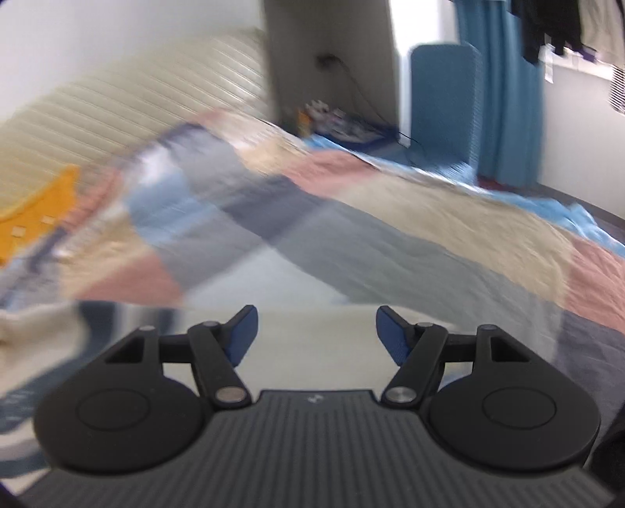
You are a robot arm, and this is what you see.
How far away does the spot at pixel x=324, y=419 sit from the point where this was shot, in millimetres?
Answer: 48 millimetres or so.
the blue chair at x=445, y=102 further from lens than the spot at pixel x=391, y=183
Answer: Yes.
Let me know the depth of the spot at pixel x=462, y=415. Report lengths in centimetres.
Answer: Maybe 4.5 centimetres.
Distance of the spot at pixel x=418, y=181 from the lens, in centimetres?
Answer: 55.4 centimetres.
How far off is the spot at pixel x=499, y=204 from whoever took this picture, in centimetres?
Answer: Estimated at 43.7 centimetres.
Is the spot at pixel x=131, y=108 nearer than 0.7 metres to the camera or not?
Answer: No.
